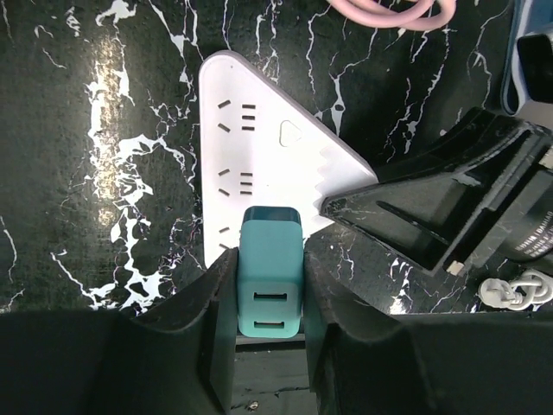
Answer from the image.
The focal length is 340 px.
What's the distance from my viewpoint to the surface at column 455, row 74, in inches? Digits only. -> 10.1
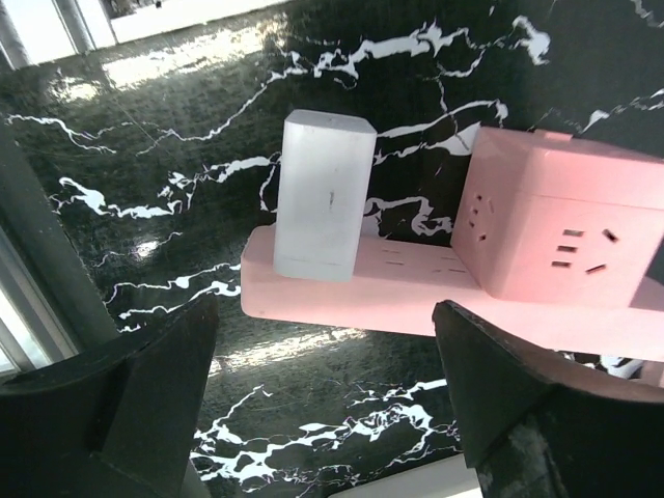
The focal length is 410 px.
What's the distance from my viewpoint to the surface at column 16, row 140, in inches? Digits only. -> 6.9
